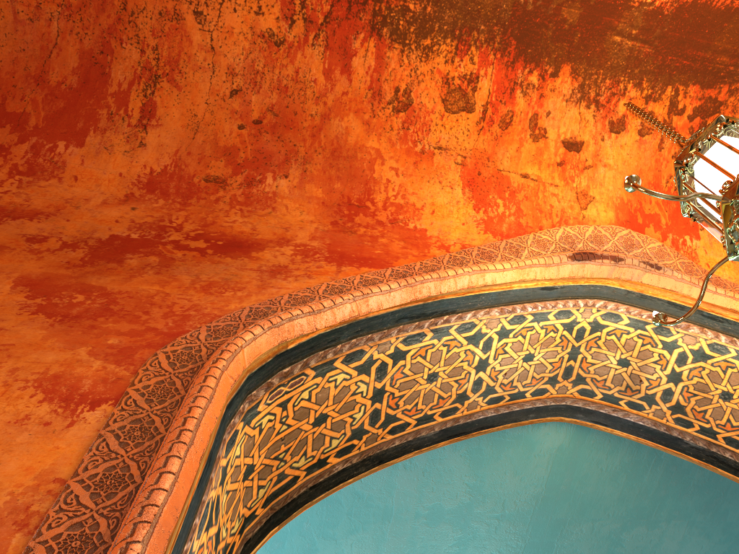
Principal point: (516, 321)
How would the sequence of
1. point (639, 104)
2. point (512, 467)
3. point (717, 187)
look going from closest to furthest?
point (717, 187) → point (639, 104) → point (512, 467)

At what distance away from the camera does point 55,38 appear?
332 centimetres

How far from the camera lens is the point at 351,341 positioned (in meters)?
2.87

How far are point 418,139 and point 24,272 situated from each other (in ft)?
6.91

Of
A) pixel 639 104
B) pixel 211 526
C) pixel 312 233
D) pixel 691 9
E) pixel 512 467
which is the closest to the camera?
pixel 211 526

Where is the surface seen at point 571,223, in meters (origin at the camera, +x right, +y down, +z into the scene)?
(0.33, -0.62, 3.90)

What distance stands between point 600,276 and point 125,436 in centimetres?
260

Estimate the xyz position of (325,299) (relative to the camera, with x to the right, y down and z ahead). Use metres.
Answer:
(-0.83, -0.09, 2.65)

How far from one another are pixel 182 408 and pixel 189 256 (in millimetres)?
1228

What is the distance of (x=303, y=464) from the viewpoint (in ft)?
9.83

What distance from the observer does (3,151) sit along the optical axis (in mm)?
3108

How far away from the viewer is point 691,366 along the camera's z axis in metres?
3.94

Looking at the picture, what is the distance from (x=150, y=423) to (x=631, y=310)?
273cm

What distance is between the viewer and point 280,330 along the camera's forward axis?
8.01 ft

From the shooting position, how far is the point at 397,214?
11.7 ft

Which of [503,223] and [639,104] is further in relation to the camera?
[639,104]

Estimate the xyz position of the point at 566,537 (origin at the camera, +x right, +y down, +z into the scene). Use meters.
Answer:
(0.43, 1.77, 5.04)

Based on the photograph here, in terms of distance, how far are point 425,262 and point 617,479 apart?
8.22 ft

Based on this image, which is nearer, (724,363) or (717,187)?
(717,187)

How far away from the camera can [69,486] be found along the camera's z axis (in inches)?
65.1

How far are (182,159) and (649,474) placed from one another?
3855 mm

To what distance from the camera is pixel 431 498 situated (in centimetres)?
457

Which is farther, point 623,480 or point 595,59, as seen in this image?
point 623,480
